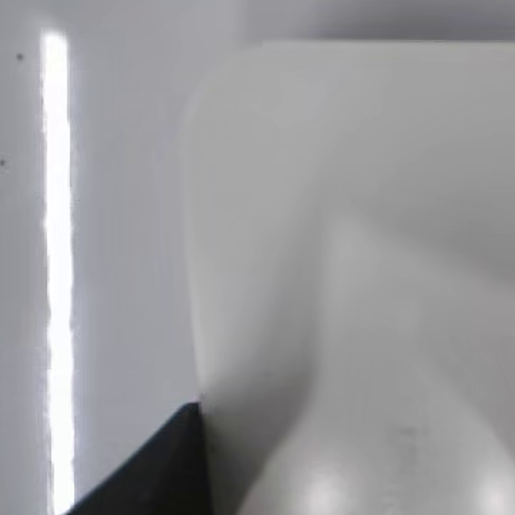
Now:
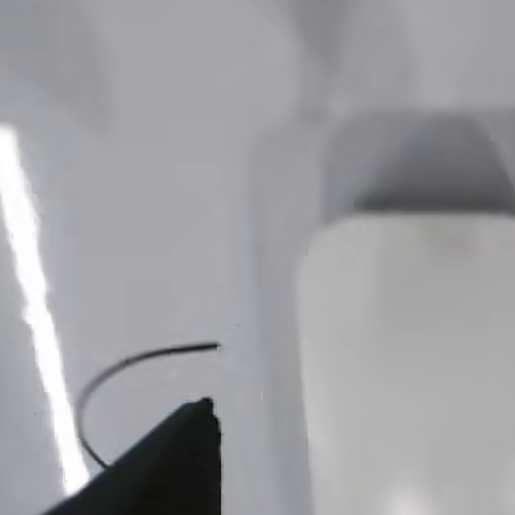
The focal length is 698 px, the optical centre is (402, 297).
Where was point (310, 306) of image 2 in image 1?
out of view
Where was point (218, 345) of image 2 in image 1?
out of view
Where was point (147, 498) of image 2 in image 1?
on the gripper
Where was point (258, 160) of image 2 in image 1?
out of view
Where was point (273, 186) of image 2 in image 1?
out of view
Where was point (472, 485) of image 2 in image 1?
out of view
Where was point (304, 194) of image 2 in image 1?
out of view
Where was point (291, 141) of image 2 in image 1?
out of view
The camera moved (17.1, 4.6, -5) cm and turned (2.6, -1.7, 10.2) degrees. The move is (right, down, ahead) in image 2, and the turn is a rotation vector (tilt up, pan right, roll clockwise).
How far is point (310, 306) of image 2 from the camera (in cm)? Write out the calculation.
Same point in image 1: out of view, so can't triangulate
Depth by eye ~ 15.5 cm
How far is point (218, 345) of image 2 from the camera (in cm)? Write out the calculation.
Same point in image 1: out of view, so can't triangulate
Depth by eye ~ 19.1 cm
